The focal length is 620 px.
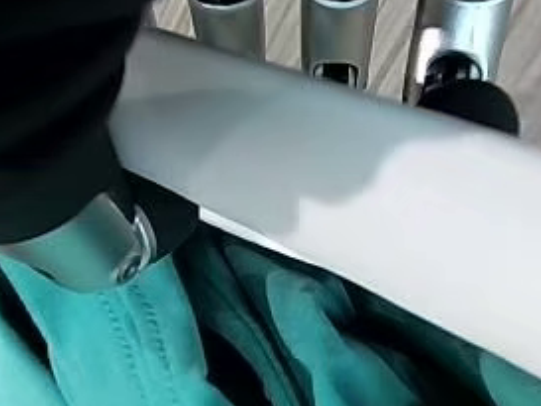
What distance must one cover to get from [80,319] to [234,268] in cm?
3.5

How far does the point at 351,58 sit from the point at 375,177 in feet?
0.16

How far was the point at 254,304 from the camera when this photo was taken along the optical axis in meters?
0.12

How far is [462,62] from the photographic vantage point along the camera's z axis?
12.0 centimetres

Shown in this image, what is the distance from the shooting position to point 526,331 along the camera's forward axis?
81 mm

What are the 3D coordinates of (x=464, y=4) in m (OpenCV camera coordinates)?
(0.033, -0.034, 0.113)

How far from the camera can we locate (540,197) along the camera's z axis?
0.08 metres

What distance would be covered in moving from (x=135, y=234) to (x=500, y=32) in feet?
0.25

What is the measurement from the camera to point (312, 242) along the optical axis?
0.302 feet

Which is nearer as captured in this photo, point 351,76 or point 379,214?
point 379,214

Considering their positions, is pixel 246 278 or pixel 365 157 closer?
pixel 365 157

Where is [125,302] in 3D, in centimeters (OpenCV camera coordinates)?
(-2.4, 1.6, 10.1)

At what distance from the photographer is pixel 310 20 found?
4.82 inches

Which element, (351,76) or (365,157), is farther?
(351,76)

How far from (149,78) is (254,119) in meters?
0.02

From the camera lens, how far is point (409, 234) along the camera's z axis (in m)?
0.08

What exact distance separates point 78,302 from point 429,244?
5.6cm

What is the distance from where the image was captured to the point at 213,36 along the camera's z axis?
0.12 metres

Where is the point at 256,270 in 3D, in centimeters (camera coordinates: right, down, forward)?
(-0.3, 1.4, 12.6)

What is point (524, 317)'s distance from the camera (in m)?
0.08
